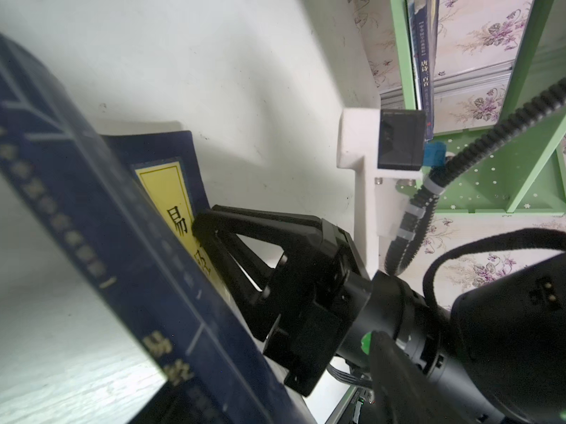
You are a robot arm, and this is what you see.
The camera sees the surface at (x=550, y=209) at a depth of 0.412 metres.
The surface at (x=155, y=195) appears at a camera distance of 0.134 metres.
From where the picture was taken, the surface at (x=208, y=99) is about 0.172 metres away.
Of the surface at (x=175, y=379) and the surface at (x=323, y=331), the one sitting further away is the surface at (x=323, y=331).
